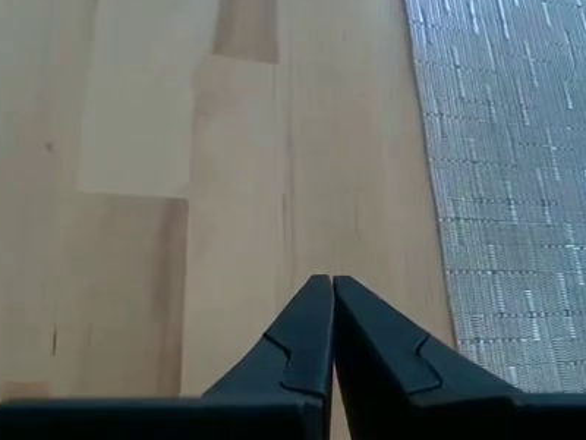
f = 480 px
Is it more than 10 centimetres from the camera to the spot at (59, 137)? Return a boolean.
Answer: True
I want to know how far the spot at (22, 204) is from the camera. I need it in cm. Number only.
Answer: 17.8
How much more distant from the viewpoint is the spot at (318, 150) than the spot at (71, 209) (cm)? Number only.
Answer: 3.5
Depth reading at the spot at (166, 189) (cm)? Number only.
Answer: 19.4
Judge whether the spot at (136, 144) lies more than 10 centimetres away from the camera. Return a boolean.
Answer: True
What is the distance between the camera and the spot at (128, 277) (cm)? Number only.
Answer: 18.0
